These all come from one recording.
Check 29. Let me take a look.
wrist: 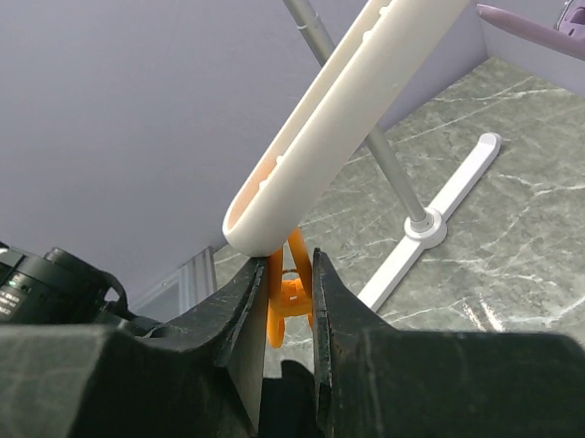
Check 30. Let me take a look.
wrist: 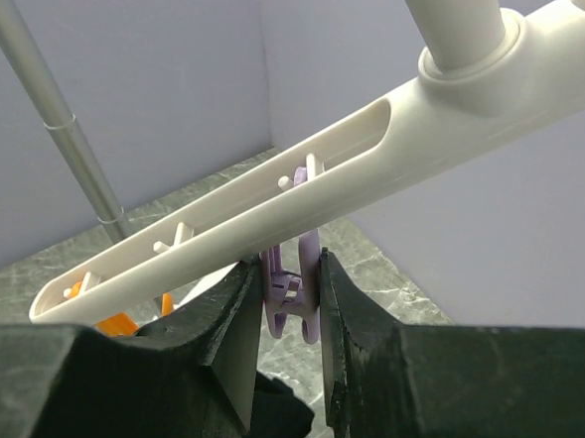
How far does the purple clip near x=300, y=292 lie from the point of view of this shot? About 13.9 cm.
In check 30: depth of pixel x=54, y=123 About 29.7 cm.
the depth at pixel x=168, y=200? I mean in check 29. About 79.0 cm.
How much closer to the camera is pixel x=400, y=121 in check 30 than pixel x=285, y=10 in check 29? 53.6 cm.
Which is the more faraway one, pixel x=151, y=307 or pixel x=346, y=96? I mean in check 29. Pixel x=151, y=307.
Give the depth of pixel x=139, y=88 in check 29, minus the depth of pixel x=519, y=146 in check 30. 28.4 cm.
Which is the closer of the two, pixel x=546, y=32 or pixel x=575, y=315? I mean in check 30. Pixel x=546, y=32.
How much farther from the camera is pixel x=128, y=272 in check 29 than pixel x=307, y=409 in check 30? 39.5 cm.
